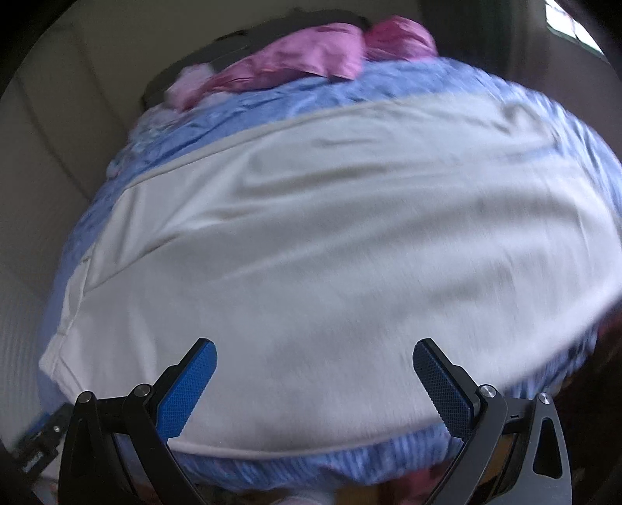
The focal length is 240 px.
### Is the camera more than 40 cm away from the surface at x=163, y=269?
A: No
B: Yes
A: No

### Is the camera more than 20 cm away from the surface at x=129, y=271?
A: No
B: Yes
B: Yes

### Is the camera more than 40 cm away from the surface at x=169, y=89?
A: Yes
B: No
A: Yes

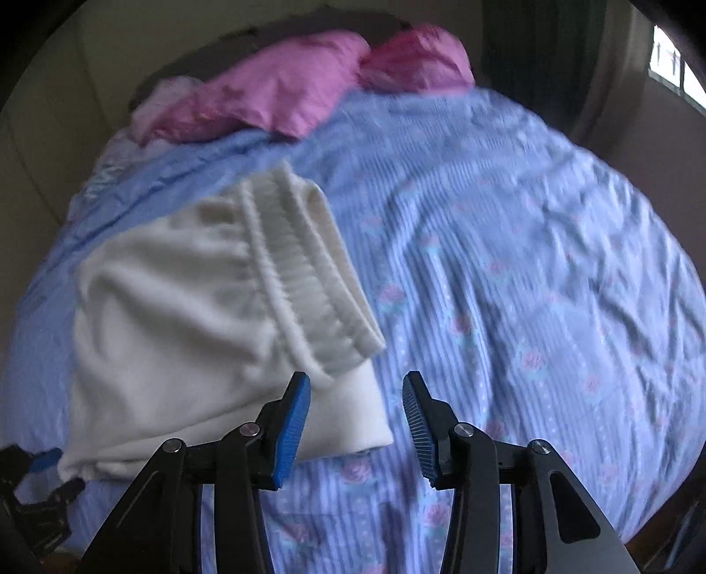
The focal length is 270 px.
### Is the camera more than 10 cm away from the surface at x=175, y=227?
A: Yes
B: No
A: Yes

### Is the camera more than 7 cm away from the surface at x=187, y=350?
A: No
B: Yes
B: Yes

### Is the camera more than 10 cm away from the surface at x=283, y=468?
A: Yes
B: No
B: No

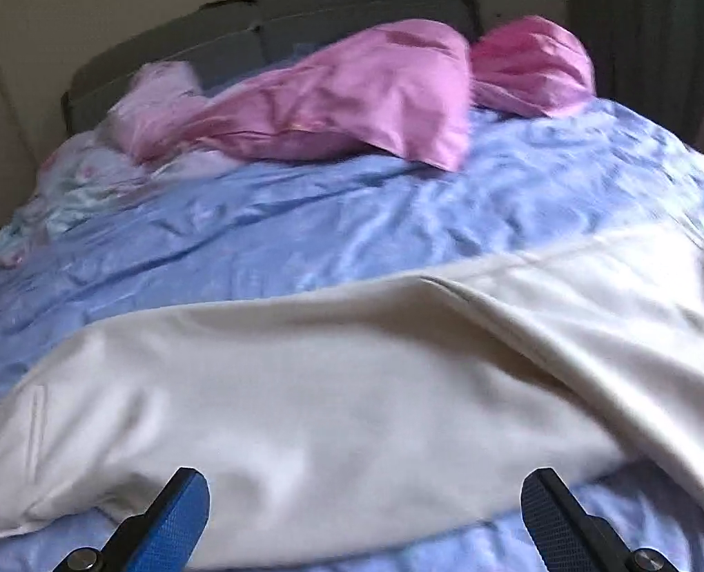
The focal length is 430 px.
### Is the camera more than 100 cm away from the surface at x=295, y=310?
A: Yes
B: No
B: No

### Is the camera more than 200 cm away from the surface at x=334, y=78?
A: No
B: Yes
A: No

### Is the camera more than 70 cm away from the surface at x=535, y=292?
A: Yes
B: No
B: No

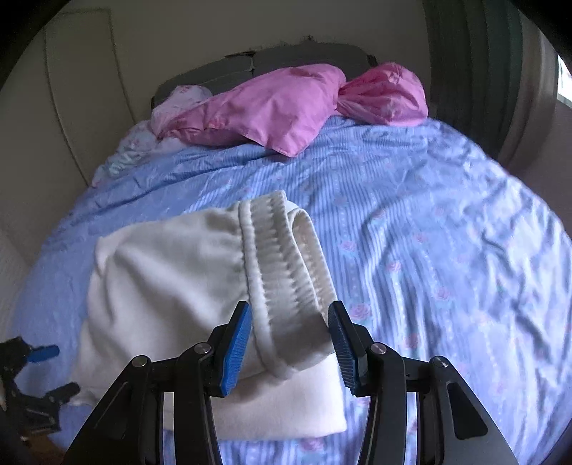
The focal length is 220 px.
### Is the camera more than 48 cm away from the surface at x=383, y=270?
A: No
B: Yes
A: No

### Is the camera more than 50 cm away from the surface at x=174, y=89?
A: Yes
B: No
A: Yes

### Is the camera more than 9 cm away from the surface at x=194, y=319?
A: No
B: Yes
B: Yes

